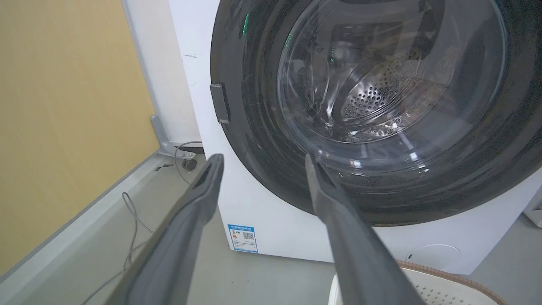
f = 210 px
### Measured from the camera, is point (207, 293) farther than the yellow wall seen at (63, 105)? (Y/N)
N.

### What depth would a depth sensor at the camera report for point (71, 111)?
64.7 centimetres.

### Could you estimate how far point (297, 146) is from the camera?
37.3 centimetres.

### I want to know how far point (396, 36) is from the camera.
28.8 centimetres.

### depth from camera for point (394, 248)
45.1 centimetres.

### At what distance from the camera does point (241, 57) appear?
28.8 centimetres.

